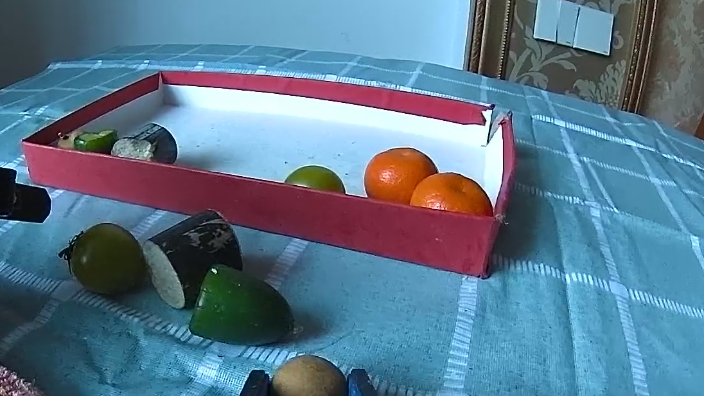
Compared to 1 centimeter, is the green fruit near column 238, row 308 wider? yes
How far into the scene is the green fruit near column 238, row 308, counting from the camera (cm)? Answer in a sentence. The range from the camera to the green fruit near column 238, row 308 is 17.8 centimeters.
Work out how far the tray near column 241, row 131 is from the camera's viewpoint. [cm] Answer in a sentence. The camera is separated from the tray near column 241, row 131 by 37.1 centimeters.
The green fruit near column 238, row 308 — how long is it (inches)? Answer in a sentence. The object referred to as the green fruit near column 238, row 308 is roughly 1.5 inches long.
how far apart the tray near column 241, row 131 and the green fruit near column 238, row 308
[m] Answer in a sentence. The Euclidean distance from the tray near column 241, row 131 to the green fruit near column 238, row 308 measures 0.231 meters.
